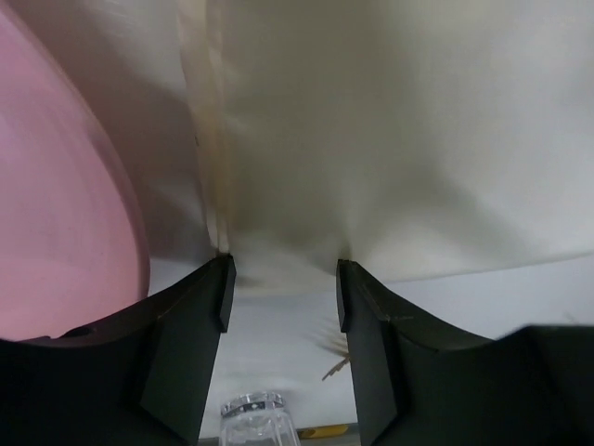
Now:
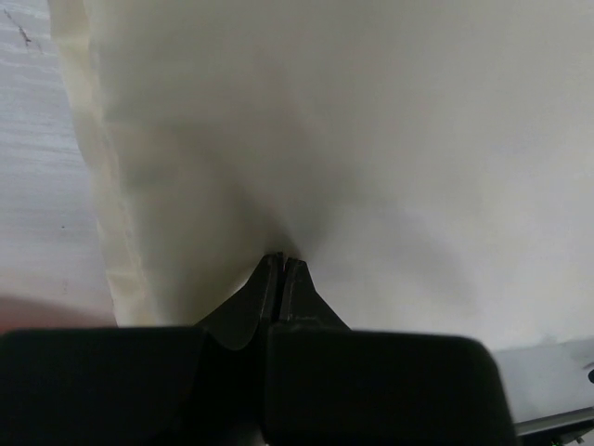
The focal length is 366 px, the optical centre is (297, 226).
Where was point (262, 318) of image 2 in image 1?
on the gripper
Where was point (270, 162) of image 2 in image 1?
out of view
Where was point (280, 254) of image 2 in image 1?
moved
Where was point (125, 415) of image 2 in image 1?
on the gripper
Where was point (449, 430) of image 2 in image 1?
on the gripper
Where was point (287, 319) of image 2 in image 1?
on the gripper
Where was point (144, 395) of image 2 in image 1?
on the gripper
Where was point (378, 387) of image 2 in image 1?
on the gripper
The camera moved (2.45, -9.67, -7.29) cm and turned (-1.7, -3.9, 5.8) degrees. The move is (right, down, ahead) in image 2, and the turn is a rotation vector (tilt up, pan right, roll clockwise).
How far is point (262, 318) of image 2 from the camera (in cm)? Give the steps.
Same point in image 1: it moves with the camera, so can't triangulate
Depth by eye ≈ 8.6 cm
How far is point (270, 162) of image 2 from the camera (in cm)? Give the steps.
Same point in image 1: out of view, so can't triangulate
Depth by eye ≈ 11.7 cm
